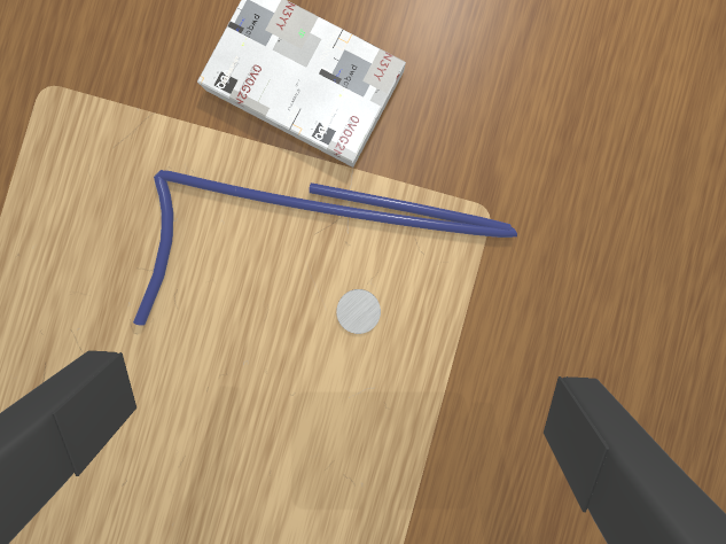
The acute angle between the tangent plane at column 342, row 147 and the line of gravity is 89 degrees.
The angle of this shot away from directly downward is 4 degrees.
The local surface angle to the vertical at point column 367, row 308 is 90 degrees.
